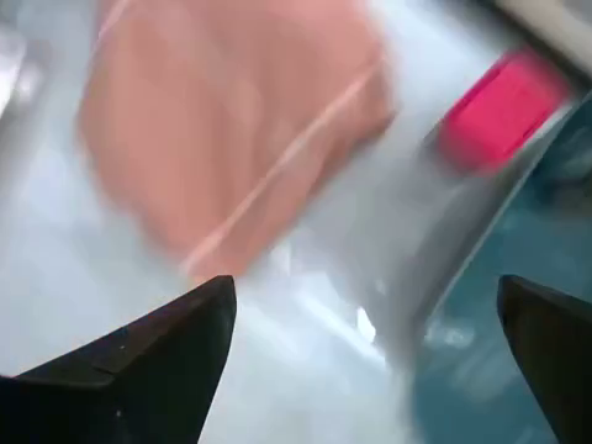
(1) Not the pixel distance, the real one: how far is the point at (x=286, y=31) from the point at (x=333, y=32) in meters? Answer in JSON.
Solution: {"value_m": 0.035}
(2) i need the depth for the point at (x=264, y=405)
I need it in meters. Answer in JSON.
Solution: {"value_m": 0.355}
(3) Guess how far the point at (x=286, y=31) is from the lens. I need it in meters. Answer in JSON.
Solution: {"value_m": 0.296}
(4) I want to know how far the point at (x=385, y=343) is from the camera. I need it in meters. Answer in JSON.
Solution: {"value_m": 0.337}
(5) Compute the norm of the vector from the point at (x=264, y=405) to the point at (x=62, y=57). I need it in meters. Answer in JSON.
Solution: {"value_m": 0.348}
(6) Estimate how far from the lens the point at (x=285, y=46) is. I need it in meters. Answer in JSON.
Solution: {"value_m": 0.296}
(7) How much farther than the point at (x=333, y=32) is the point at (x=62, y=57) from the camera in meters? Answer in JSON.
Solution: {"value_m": 0.065}
